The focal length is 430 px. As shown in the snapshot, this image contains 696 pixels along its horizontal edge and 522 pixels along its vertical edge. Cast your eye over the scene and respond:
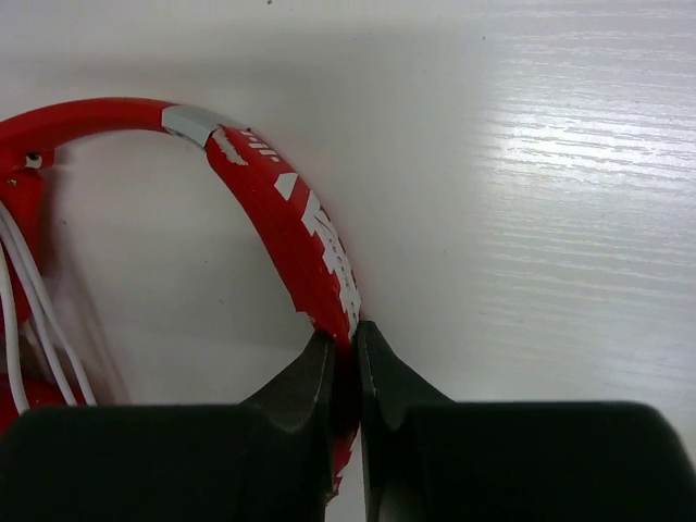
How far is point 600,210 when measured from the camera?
12.8 cm

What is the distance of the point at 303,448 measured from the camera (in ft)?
0.200

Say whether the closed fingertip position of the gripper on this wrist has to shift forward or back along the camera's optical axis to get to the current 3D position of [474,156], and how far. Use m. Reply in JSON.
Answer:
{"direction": "back", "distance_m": 0.019}

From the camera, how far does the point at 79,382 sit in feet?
0.580

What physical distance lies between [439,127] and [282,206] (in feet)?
0.175

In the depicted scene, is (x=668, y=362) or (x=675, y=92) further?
(x=668, y=362)

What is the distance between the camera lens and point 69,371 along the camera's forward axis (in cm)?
18.1

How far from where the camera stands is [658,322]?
0.440 ft

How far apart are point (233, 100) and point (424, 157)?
0.065 meters

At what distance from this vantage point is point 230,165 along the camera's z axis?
0.120 meters

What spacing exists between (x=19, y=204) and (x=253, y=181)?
9.5cm

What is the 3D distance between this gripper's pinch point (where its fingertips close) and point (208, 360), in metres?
0.061

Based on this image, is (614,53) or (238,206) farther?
(238,206)

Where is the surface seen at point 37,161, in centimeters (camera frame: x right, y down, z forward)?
(-11.0, -3.6, 14.7)

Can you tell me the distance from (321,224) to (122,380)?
4.71 inches

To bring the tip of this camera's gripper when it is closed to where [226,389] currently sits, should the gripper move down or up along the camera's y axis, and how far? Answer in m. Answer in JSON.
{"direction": "down", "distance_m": 0.028}

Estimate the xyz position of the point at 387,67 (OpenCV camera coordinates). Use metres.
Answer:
(0.010, -0.059, 0.127)

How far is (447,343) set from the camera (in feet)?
0.488

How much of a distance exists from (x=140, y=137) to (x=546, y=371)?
161mm

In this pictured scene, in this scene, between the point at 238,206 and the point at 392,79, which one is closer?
the point at 392,79

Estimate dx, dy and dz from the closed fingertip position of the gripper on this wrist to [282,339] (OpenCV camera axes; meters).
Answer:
(-0.025, 0.006, 0.011)

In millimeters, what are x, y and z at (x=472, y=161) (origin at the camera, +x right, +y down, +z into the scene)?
(36, -32, 131)

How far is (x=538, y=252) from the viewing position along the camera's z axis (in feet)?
0.442

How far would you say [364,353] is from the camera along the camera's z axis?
10.7 centimetres

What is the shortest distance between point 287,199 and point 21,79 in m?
0.114
